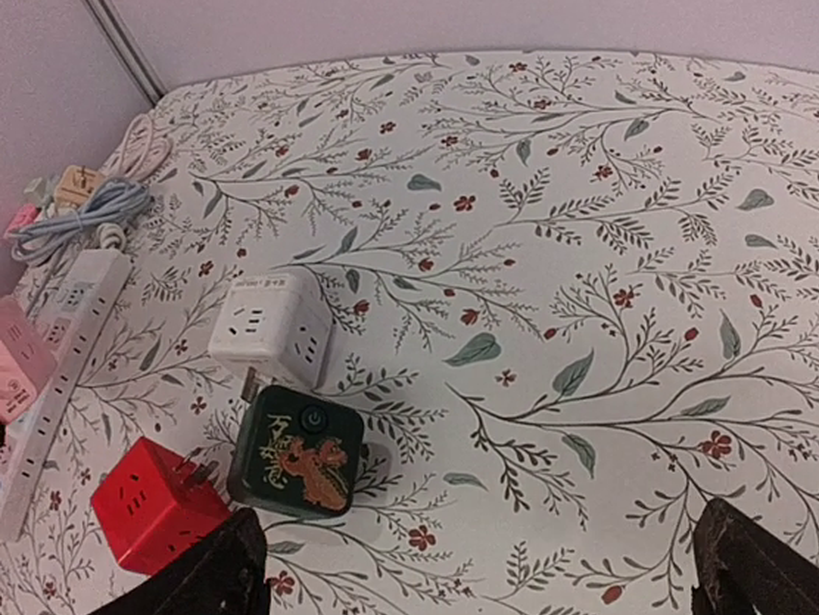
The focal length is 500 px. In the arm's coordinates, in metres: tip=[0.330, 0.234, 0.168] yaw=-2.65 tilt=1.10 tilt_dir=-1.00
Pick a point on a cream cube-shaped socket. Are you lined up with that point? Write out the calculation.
Cream cube-shaped socket: pixel (273, 328)
Going straight down, the gripper lands at: (529, 582)
Gap right in the picture ≈ -0.131 m
Gap up in the picture ≈ 0.132 m
Picture right, in the arm's axes = (cos(yaw), sin(yaw)) = (cos(-2.65), sin(-2.65)) = (-0.882, -0.472)
Picture up, in the arm's axes = (-sin(yaw), cos(yaw)) = (0.472, -0.882)
Move = gap right × picture right + gap up × picture up = -0.131 × (-0.882, -0.472) + 0.132 × (0.472, -0.882) = (0.178, -0.055) m
Target = tip + move = (0.330, 0.234) + (0.178, -0.055) = (0.508, 0.179) m
Distance to move = √(0.178² + (-0.055)²) = 0.186 m
Lined up (within 0.02 m)? 0.186 ≥ 0.02, so no
